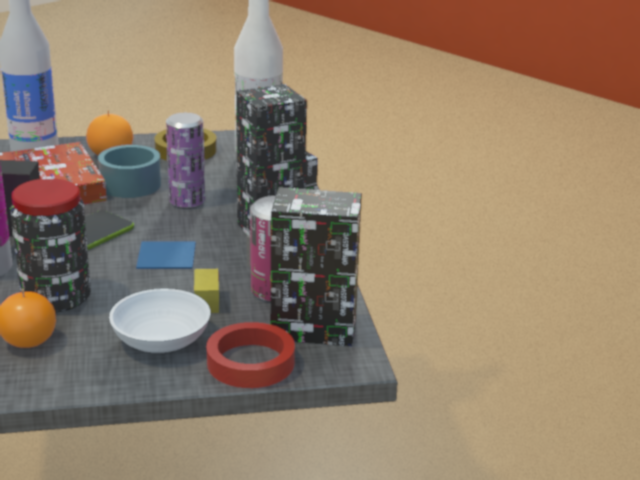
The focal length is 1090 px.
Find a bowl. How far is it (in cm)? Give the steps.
Location: (160, 319)
Endpoints: (110, 321), (208, 321)
Apparent size = 208 - 110 = 98 px
Actual size ~ 11.4 cm
Depth = focal length * actual size / apparent size = 1090 * 11.4 / 98 = 126.8 cm
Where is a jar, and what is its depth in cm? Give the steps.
Location: (51, 242)
Endpoints: (44, 179), (58, 311)
Apparent size = sqrt((58 - 44)**2 + (311 - 179)**2) = 133 px
Actual size ~ 16.1 cm
Depth = focal length * actual size / apparent size = 1090 * 16.1 / 133 = 131.9 cm
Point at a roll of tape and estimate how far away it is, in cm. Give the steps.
Location: (250, 371)
Endpoints: (207, 355), (293, 355)
Apparent size = 293 - 207 = 86 px
Actual size ~ 9.6 cm
Depth = focal length * actual size / apparent size = 1090 * 9.6 / 86 = 121.7 cm
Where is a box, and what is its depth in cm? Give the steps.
Location: (268, 145)
Endpoints: (237, 159), (305, 159)
Apparent size = 305 - 237 = 68 px
Actual size ~ 9.5 cm
Depth = focal length * actual size / apparent size = 1090 * 9.5 / 68 = 152.3 cm
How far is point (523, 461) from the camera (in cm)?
207.5
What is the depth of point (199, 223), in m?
1.57
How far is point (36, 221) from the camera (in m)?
1.28
